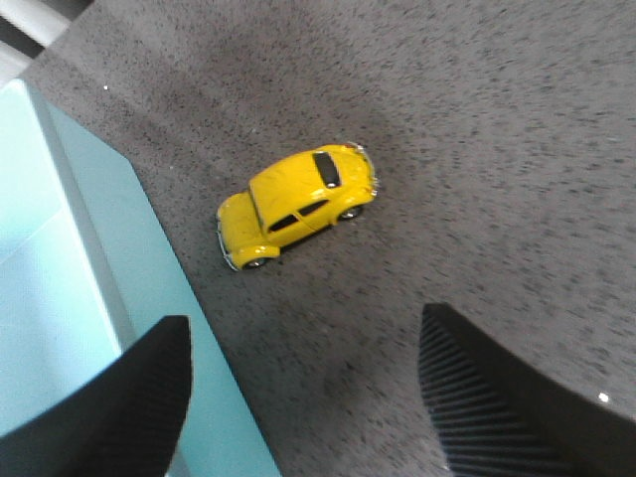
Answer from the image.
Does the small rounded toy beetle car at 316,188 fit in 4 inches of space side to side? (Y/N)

Y.

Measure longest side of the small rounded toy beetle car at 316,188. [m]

Somewhere around 0.111 meters.

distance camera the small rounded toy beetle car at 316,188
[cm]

Maybe 28.0 centimeters.

